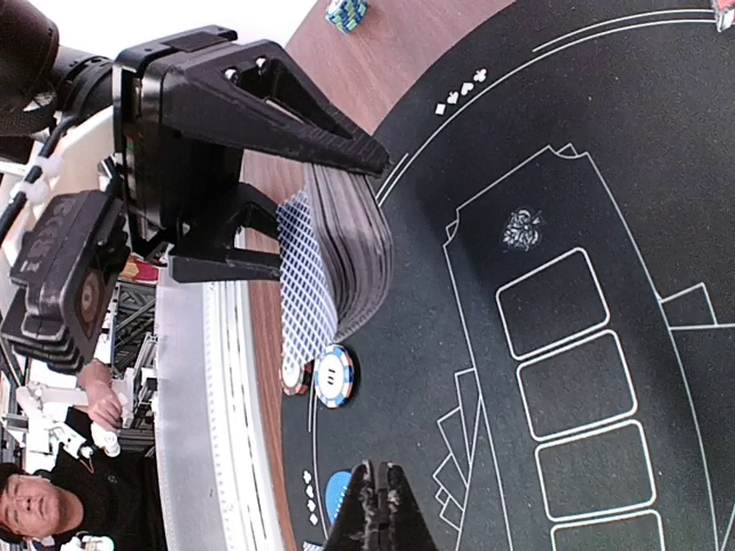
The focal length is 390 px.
Question: Estimate how far the surface at column 507, row 450 lies from the surface at column 64, row 495 in the physical scene. Use m.
Answer: 1.110

Question: Report the depth value at the surface at column 507, row 450. Use m.
Answer: 0.148

Question: Determine the distance from the surface at column 451, row 44 to the surface at column 340, row 448. Use m.
Answer: 0.273

Question: The surface at column 353, row 211: more than 0.29m from the lens or not? Write 1 for yes and 0 for no.
Answer: 0

Question: Seen from the camera, which is farther off, the surface at column 340, row 448 or the surface at column 414, row 473?
Answer: surface at column 340, row 448

Question: With the surface at column 698, row 309 as zero, what's the depth of the surface at column 451, row 44 in m?
Answer: 0.122

Question: From this vantage point, how far off is the surface at column 64, row 495 in m?
Answer: 0.664

